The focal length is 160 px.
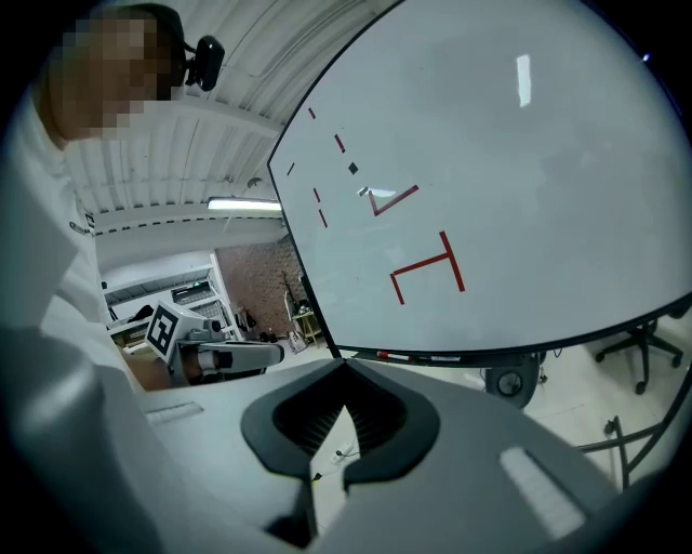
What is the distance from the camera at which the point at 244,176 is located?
1.942 meters

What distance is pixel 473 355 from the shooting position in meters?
0.281

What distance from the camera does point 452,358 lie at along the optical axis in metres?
0.301

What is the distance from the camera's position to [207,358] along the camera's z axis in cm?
14.6

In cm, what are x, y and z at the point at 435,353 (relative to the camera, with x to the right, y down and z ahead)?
(21.6, 18.8, 35.3)

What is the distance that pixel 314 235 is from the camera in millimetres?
549

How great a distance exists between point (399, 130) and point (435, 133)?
0.078m

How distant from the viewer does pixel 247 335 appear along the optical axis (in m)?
5.160

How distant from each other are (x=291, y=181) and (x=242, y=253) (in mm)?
5356

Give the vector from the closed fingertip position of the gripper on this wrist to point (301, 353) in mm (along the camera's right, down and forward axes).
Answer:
(-993, 1603, 3172)

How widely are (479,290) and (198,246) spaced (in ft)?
11.799

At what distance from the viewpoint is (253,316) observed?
5.278 meters

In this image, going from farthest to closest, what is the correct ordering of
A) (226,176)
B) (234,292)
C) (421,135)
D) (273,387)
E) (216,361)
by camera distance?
1. (234,292)
2. (226,176)
3. (421,135)
4. (216,361)
5. (273,387)

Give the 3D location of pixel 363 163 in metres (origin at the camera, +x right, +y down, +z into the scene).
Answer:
(0.040, -0.272, 0.348)

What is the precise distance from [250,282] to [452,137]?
594.4 centimetres

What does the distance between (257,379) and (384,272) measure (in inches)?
14.30

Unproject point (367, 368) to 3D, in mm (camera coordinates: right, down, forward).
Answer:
(12, 56, 92)

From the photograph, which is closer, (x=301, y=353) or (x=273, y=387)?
(x=273, y=387)

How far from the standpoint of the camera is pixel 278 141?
55.2cm

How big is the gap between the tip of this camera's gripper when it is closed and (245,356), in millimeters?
132

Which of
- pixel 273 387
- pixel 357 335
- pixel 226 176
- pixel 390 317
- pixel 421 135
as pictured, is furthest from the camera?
pixel 226 176

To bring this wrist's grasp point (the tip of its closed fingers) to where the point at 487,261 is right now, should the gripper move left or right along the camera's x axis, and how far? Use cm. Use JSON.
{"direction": "right", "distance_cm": 25.6}

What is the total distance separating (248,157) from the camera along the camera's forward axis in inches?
64.91

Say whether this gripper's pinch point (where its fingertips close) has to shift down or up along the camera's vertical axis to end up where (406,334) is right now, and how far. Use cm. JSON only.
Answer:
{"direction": "down", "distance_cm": 9.9}

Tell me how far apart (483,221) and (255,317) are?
20.561ft

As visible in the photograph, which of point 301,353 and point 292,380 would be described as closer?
point 292,380

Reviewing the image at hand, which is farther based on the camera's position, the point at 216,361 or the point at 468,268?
the point at 468,268
